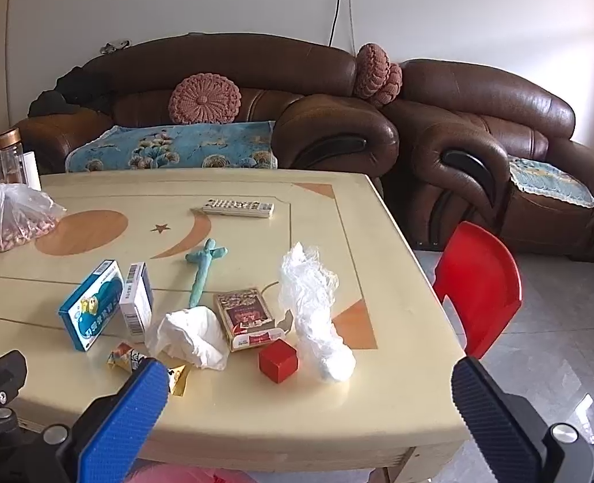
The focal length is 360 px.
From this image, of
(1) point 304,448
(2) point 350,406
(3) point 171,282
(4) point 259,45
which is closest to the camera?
(1) point 304,448

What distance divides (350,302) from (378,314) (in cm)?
4.3

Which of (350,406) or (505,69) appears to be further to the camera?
(505,69)

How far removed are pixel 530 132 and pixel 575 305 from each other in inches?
45.40

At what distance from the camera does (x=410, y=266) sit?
1.857 feet

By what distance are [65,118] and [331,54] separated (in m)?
1.427

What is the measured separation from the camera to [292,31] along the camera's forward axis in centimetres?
186.4

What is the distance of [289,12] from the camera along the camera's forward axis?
1.809 metres

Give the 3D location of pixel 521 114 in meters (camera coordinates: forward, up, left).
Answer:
(1.781, 0.816, -1.382)

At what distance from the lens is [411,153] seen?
137.0 cm

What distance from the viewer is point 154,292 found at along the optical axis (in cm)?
46.8

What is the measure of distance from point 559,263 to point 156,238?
6.341 feet

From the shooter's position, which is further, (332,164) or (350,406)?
(332,164)

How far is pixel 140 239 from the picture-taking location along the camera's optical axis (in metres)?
0.597

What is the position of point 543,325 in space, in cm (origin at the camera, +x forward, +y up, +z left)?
(111.1, -31.7, -96.4)

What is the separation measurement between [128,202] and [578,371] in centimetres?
148.1

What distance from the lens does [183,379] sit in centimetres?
31.3

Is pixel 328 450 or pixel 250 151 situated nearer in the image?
pixel 328 450

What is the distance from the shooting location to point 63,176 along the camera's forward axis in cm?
92.0

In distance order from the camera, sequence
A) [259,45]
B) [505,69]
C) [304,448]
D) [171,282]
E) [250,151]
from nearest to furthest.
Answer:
1. [304,448]
2. [171,282]
3. [250,151]
4. [259,45]
5. [505,69]

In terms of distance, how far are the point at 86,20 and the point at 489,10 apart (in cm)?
268.0

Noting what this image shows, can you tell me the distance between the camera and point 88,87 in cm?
157.3

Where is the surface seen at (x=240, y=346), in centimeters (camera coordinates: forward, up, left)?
(36.6, -11.2, 6.1)
